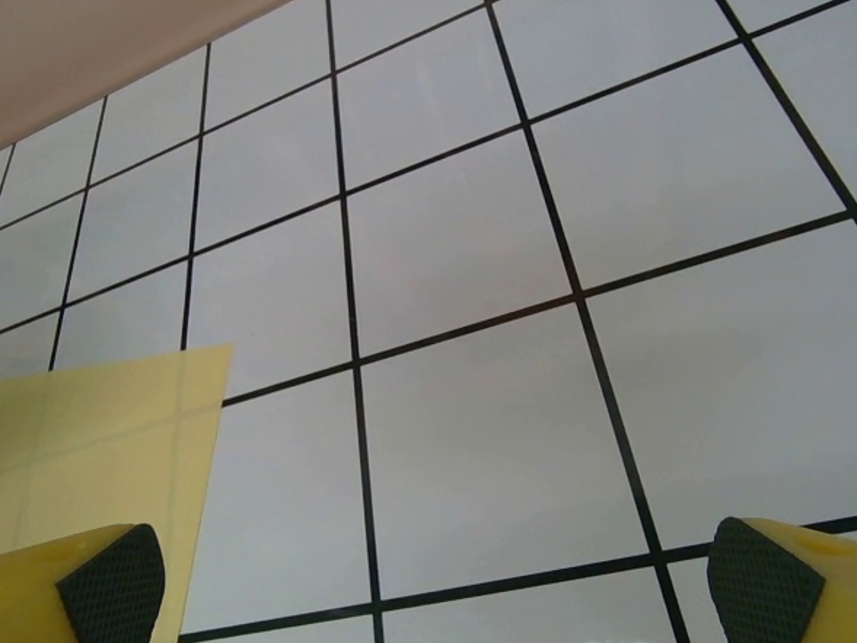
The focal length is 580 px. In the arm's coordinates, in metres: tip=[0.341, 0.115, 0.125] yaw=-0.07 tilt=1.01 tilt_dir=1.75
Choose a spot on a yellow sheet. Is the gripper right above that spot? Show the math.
Yellow sheet: at (75, 451)
Spot straight below the gripper: (567, 603)
Offset right in the picture ≈ -0.245 m
Offset up in the picture ≈ 0.082 m
Picture right, in the arm's axes = (cos(yaw), sin(yaw)) = (cos(-0.07), sin(-0.07)) = (0.998, -0.070)
Picture up, in the arm's axes = (-sin(yaw), cos(yaw)) = (0.070, 0.998)
Move = offset right × picture right + offset up × picture up = -0.245 × (0.998, -0.070) + 0.082 × (0.070, 0.998) = (-0.239, 0.099) m
Target = tip + move = (0.341, 0.115) + (-0.239, 0.099) = (0.102, 0.214) m
Length of the move = √((-0.239)² + 0.099²) = 0.259 m
Lined up (within 0.02 m)? 0.259 ≥ 0.02, so no
